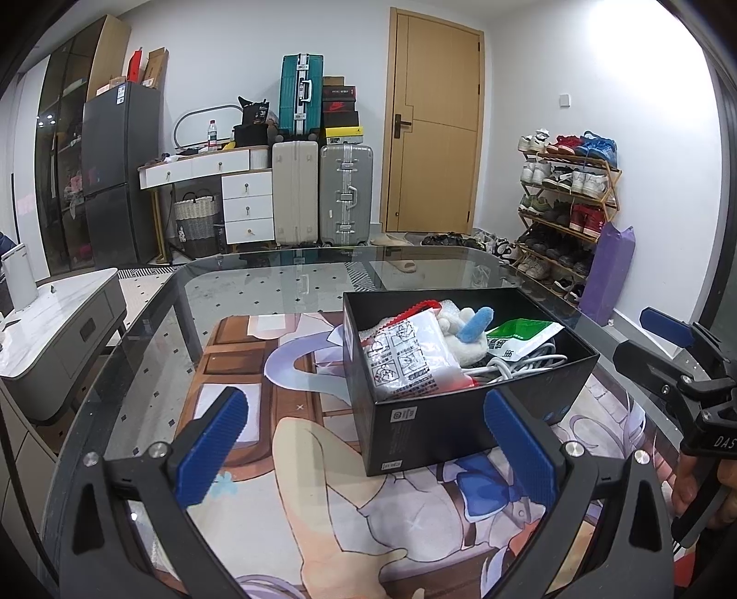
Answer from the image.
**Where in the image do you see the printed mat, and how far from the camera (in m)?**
<323, 461>, 0.17 m

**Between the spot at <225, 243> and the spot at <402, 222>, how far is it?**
In the real scene, the spot at <402, 222> and the spot at <225, 243> are separated by 1.51 m, point to point.

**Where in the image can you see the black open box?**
<428, 429>

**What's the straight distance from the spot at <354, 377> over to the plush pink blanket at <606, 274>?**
The camera can't see the plush pink blanket from here.

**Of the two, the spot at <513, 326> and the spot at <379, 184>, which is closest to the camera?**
Between the spot at <513, 326> and the spot at <379, 184>, the one more in the foreground is the spot at <513, 326>.

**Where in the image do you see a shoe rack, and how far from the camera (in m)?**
<561, 208>, 1.35 m

